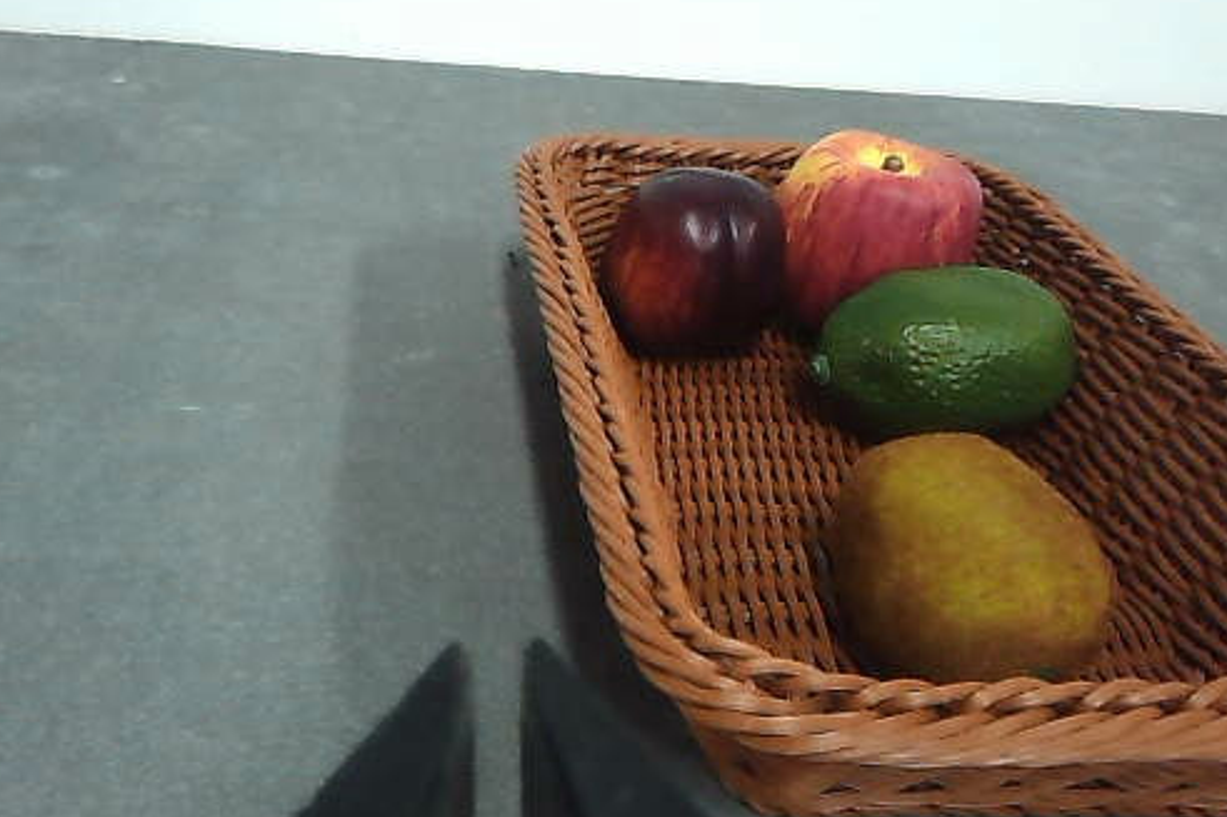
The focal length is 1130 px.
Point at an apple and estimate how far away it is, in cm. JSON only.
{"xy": [875, 203], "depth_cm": 37.2}
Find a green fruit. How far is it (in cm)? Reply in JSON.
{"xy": [955, 346], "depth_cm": 33.6}
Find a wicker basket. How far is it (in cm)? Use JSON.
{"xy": [710, 463], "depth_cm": 34.8}
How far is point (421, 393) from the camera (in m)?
0.384
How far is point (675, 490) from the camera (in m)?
0.335
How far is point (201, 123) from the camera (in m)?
0.582
